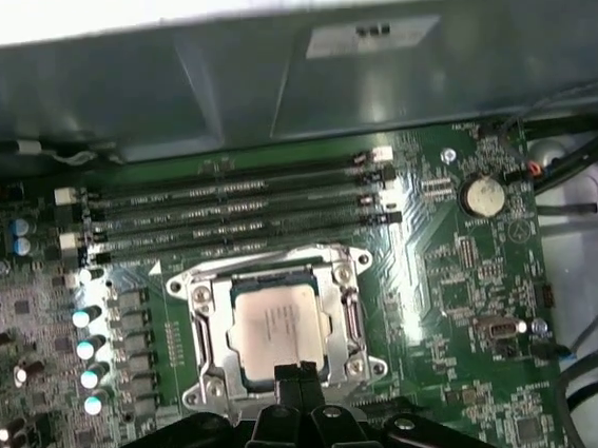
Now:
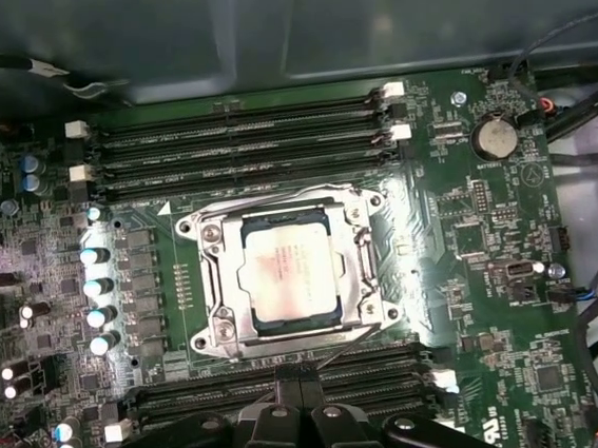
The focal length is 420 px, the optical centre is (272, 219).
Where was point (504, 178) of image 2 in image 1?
[491, 235]
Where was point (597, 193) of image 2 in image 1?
[583, 244]
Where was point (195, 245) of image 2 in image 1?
[186, 304]
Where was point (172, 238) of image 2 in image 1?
[163, 297]
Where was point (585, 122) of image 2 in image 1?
[574, 174]
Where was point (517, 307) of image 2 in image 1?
[499, 361]
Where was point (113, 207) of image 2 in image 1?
[104, 266]
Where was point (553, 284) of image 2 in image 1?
[535, 338]
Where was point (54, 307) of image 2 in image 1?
[48, 365]
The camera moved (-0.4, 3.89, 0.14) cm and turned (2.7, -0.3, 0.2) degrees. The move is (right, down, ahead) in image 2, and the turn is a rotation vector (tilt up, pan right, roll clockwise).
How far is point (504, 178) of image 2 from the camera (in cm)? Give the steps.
Match in image 1: (491, 235)
Lens distortion: small
Without the rotation = (491, 235) rotated by (-2.7, 0.3, -0.2) degrees = (495, 254)
Disparity in y = 254 - 178 = 76 px
Pixels from centre = 254 - 219 = 35 px
Depth = (focal length * move down - pixels from centre * move ahead) / disparity = (420 * 3.89 - 35 * 0.14) / 76 = (1633.8 - 4.9) / 76 = 1628.9 / 76 = 21.4 cm
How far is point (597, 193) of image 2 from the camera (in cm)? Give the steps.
Match in image 1: (583, 244)
Lens distortion: small
Without the rotation = (583, 244) rotated by (-2.7, 0.3, -0.2) degrees = (588, 263)
Disparity in y = 263 - 193 = 70 px
Pixels from centre = 263 - 219 = 44 px
Depth = (focal length * move down - pixels from centre * move ahead) / disparity = (420 * 3.89 - 44 * 0.14) / 70 = (1633.8 - 6.16) / 70 = 1627.64 / 70 = 23.3 cm
